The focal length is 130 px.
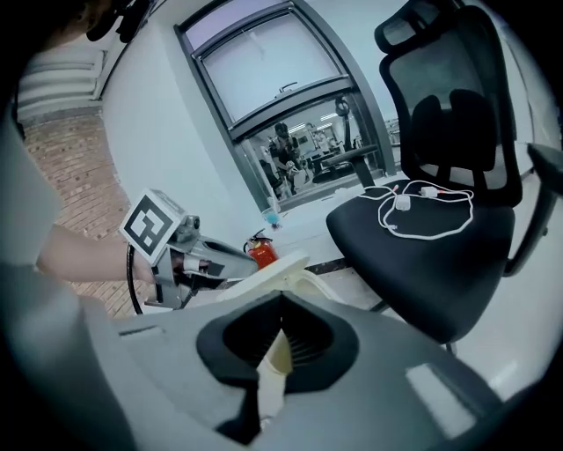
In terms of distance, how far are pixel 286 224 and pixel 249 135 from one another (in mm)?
675

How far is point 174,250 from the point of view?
0.437ft

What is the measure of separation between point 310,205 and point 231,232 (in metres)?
0.525

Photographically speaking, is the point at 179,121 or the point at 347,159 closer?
the point at 347,159

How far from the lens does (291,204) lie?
0.957 metres

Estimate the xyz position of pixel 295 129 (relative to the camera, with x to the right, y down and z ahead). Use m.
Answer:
(0.083, -0.649, 0.781)

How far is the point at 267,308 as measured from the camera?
8.3 cm

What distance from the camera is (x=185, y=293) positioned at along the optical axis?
0.152m

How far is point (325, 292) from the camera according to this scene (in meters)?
0.281

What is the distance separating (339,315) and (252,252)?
0.567 meters

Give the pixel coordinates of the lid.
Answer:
(284, 268)

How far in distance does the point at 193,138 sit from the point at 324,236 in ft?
2.831

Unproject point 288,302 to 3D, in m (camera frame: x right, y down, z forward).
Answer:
(0.004, 0.058, 0.091)

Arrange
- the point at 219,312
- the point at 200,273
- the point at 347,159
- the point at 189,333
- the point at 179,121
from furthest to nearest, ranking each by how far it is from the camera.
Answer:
the point at 179,121, the point at 347,159, the point at 200,273, the point at 219,312, the point at 189,333

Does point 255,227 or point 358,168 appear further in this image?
point 255,227

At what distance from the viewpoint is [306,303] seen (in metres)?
0.081

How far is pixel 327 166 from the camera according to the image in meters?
0.440

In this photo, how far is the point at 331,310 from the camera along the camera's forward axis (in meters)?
0.070
